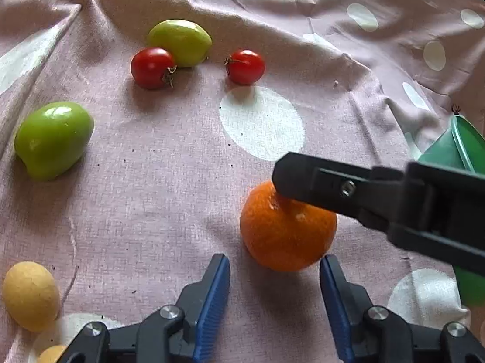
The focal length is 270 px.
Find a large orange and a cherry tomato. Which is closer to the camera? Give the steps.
Large orange: at (286, 235), depth: about 10.6 cm
Cherry tomato: at (245, 66), depth: about 17.7 cm
Compare the depths: 10.6 < 17.7
Closer: large orange
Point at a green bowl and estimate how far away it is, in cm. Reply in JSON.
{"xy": [461, 146], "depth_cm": 16.9}
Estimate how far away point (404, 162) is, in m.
0.20
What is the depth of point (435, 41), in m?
0.44
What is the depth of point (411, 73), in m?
0.44
